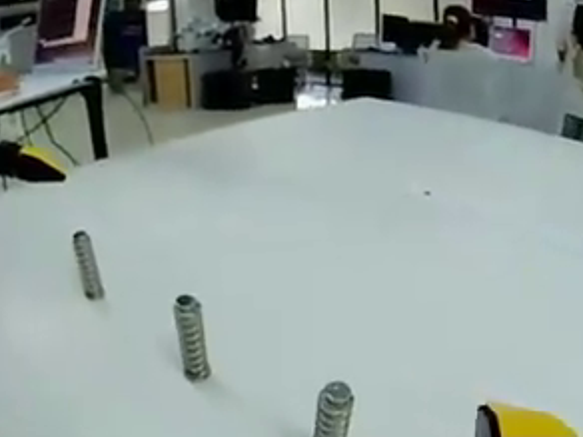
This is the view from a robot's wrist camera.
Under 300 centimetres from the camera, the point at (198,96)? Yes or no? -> No.
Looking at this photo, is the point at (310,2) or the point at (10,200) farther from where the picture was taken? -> The point at (310,2).
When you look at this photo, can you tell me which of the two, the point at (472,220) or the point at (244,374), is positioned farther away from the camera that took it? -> The point at (472,220).
